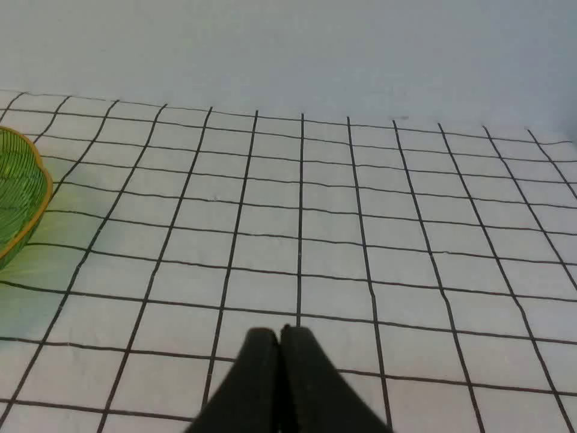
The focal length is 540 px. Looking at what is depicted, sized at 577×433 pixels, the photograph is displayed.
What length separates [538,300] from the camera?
1.306ft

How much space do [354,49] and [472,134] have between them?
0.162 meters

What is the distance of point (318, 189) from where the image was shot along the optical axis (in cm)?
49.4

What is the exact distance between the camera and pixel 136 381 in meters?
0.304

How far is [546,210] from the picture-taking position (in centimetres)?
50.2

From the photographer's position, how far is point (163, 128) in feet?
1.842

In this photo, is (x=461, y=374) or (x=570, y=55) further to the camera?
(x=570, y=55)

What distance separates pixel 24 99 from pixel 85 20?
113 mm

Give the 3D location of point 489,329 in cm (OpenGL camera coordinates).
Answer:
(13.3, -7.5, -36.8)

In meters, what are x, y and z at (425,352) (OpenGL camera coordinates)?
(0.085, -0.085, -0.346)

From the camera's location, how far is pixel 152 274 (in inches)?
14.88

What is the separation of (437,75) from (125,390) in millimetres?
457

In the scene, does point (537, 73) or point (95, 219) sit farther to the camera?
point (537, 73)

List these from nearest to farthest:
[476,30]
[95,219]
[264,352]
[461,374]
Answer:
[264,352] < [461,374] < [95,219] < [476,30]

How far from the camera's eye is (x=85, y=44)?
57.1 cm

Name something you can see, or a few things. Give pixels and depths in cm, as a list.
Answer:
- plate (40, 199): 36.5 cm

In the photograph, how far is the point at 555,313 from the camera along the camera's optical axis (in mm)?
389

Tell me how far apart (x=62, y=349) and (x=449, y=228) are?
313 mm
